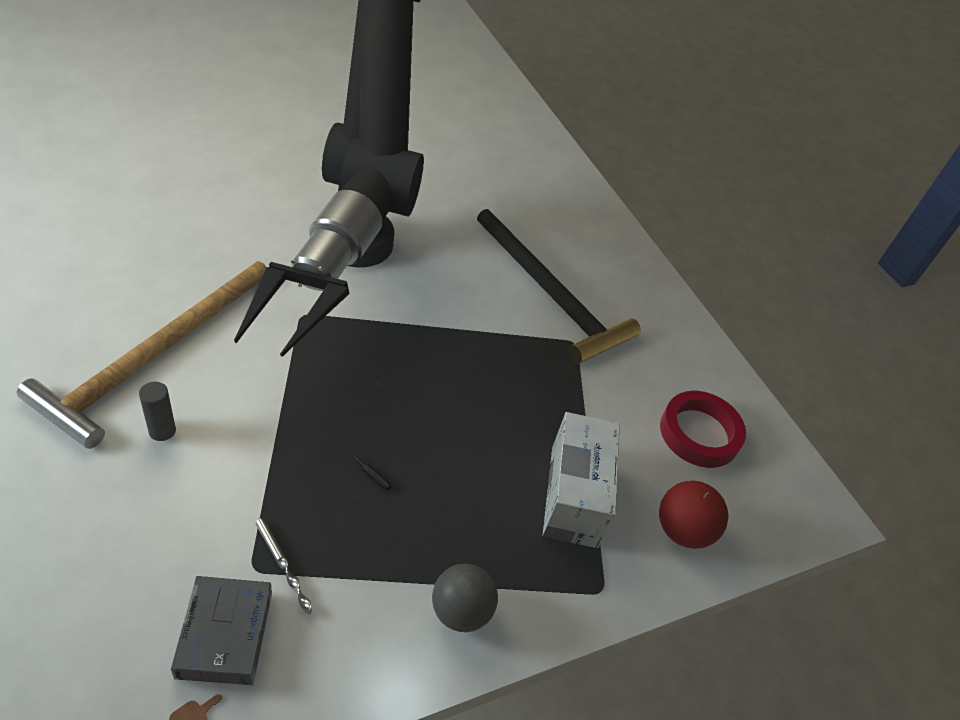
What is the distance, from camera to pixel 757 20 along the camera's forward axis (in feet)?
13.27

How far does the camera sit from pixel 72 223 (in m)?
1.14

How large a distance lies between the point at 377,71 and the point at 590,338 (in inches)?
17.16

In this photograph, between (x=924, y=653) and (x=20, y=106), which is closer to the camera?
(x=20, y=106)

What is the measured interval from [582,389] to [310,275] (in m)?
0.39

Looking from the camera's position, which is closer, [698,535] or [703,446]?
[698,535]

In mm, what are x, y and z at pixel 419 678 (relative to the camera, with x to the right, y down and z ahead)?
(-59, 311, 797)

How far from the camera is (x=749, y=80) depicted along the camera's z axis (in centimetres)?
361.5

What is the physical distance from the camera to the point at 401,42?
0.96 m

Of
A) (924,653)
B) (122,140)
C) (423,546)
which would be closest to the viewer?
(423,546)

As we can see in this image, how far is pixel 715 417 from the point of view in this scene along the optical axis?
3.532 feet

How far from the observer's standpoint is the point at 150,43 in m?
1.46

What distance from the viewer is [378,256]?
1.16m

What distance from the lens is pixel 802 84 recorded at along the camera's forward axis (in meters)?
3.67

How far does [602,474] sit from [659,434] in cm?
17.9

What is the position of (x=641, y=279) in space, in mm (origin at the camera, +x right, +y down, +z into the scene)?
(246, -123, 1242)

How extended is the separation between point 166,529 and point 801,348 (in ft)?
6.98
